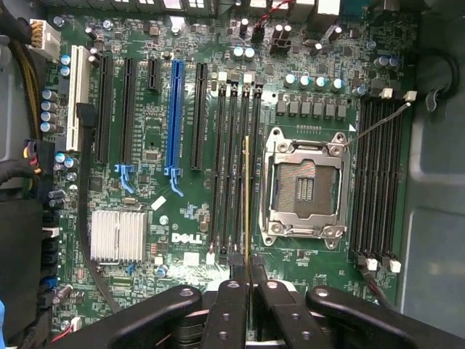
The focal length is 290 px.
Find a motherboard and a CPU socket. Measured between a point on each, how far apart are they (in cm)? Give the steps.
Motherboard: pixel (229, 115), depth ≈ 24.6 cm
CPU socket: pixel (304, 189), depth ≈ 25.0 cm
Offset in the image plane ≈ 9.0 cm
Depth offset = 25.0 - 24.6 = 0.4 cm
Total distance = √(offset in the image plane² + depth offset²) = √(9.0² + 0.4²) = 9.0 cm
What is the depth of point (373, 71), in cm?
25.0
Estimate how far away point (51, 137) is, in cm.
24.6
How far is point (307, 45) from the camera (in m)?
0.247
